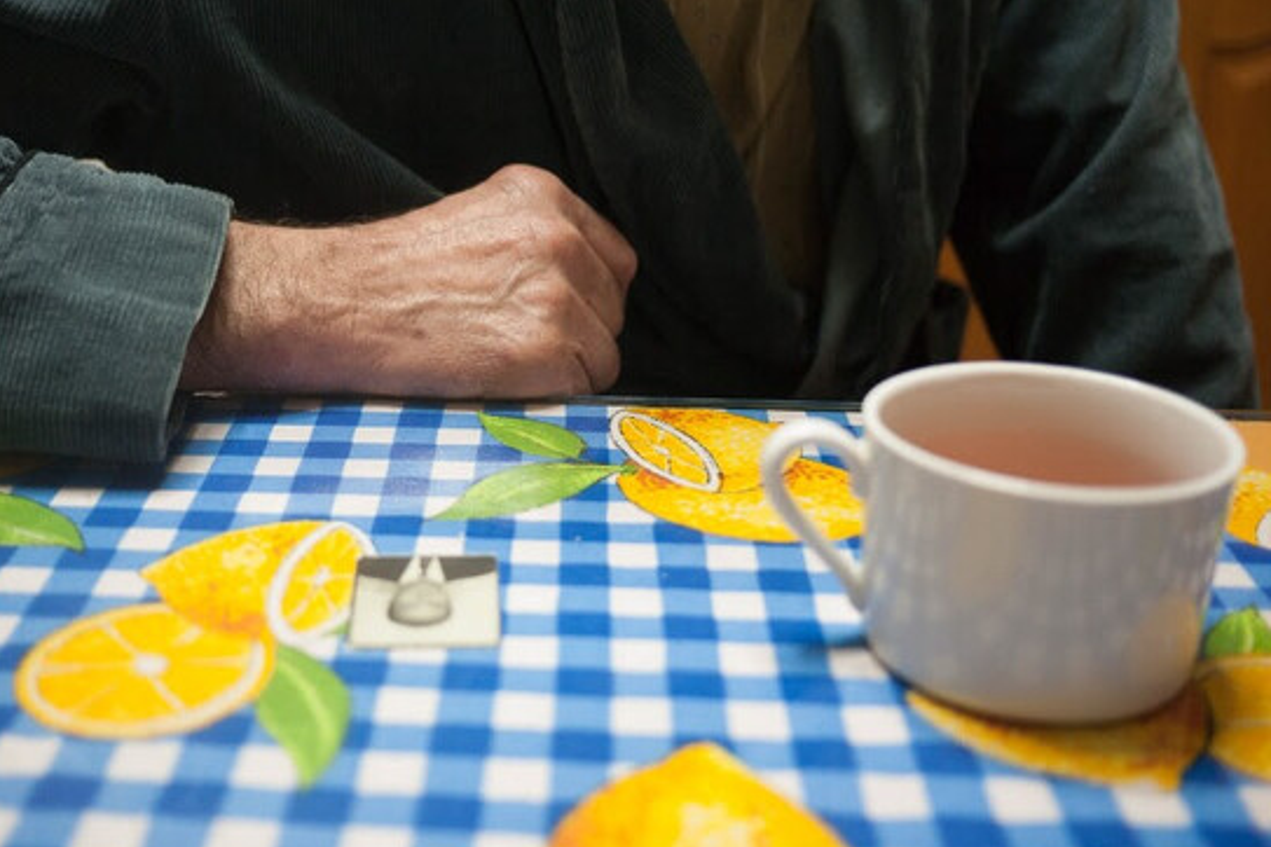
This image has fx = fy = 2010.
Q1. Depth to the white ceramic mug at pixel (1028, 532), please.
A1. 0.444 m

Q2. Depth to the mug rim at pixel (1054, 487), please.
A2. 0.440 m

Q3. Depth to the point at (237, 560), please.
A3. 0.529 m

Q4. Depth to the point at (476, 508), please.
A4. 0.558 m

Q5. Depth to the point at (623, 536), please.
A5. 0.544 m

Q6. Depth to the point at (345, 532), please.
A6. 0.544 m

